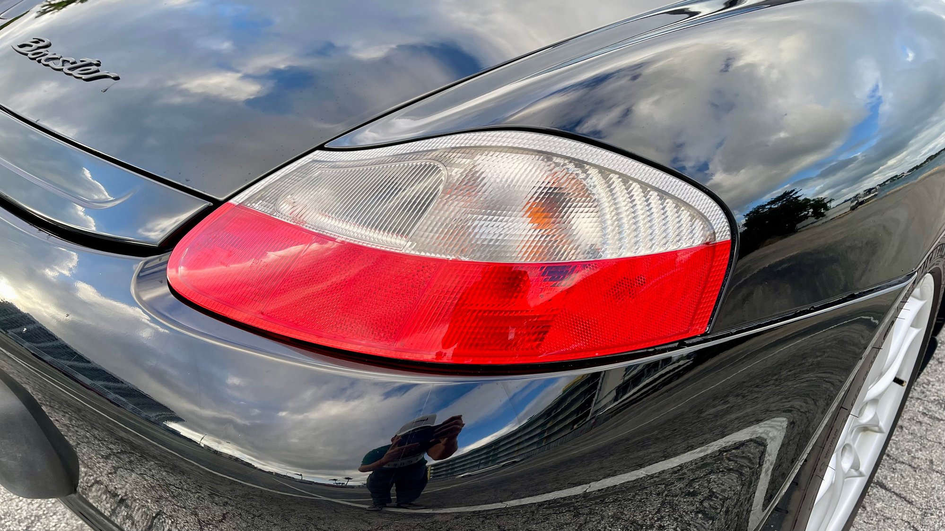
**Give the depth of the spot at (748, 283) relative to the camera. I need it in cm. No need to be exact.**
77 centimeters.

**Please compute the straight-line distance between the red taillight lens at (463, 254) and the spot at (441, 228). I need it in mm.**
27 millimeters.

